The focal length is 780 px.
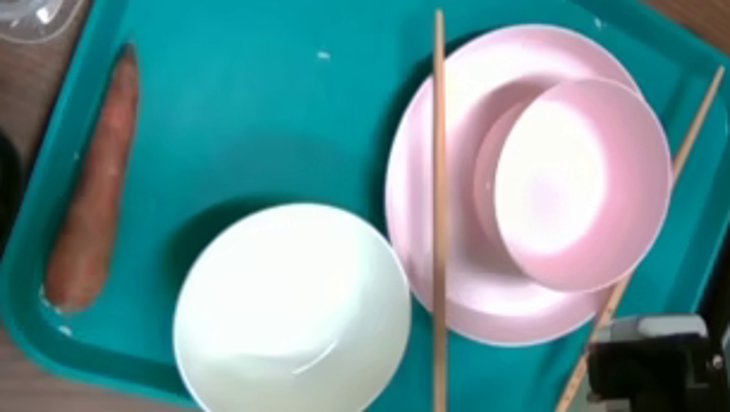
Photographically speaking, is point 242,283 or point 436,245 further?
point 436,245

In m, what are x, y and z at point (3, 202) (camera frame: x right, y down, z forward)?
(-0.166, -0.001, 0.368)

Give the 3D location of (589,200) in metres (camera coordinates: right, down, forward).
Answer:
(0.140, -0.003, 0.478)

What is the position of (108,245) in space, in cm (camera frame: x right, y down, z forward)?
(-12.0, 1.9, 37.1)

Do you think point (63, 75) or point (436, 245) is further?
point (436, 245)

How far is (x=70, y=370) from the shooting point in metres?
0.38

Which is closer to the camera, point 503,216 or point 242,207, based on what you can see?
point 242,207

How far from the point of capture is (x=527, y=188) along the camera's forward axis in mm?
463

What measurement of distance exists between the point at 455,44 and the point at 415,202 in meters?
0.09

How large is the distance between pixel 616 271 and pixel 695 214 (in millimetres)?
111

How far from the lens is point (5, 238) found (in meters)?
0.37

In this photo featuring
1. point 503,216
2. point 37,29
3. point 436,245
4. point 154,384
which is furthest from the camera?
point 503,216

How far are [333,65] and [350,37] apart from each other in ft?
0.06

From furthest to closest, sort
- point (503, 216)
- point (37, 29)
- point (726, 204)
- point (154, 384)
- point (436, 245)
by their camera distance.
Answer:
point (726, 204), point (503, 216), point (436, 245), point (154, 384), point (37, 29)

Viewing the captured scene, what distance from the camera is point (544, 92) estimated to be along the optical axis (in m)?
0.42

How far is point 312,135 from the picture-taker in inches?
16.50

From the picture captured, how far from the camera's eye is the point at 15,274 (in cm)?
36.4

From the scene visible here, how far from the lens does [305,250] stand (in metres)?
0.40

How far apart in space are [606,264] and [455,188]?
10.2 centimetres

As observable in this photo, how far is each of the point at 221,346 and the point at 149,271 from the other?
53mm

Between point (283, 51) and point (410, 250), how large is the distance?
126mm

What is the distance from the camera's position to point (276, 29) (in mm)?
406

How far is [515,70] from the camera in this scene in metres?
0.45
